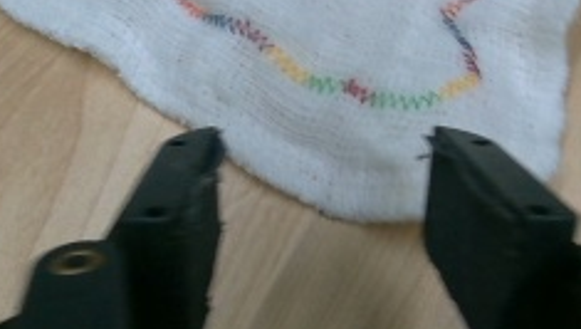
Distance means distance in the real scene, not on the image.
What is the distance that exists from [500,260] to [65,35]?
0.454ft

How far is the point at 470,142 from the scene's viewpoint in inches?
3.80

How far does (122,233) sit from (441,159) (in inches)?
2.22

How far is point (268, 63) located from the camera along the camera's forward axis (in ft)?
0.498

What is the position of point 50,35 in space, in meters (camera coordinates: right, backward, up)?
(-0.071, -0.161, 0.038)

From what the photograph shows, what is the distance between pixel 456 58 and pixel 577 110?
0.034 metres

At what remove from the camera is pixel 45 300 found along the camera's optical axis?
6.5 centimetres

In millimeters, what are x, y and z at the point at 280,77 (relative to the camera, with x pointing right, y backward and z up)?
(-3, -149, 24)

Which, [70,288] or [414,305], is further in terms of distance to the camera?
[414,305]

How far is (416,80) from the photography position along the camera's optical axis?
14.6 cm

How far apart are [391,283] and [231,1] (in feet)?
0.309

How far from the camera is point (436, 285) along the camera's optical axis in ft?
0.406

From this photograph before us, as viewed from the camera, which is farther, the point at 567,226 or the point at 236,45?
the point at 236,45

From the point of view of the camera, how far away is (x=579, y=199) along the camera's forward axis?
0.130m

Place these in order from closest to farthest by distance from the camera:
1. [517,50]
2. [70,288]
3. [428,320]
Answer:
[70,288] → [428,320] → [517,50]

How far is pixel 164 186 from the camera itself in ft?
0.273

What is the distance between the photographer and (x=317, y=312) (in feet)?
0.403

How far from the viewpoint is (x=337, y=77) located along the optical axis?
0.148 meters

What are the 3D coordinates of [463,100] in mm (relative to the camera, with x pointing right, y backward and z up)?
(46, -143, 17)

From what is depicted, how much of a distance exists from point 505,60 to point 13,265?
0.139 meters

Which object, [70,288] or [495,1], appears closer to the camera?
[70,288]

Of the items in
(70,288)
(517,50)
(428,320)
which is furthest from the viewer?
(517,50)

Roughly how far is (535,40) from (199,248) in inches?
4.52
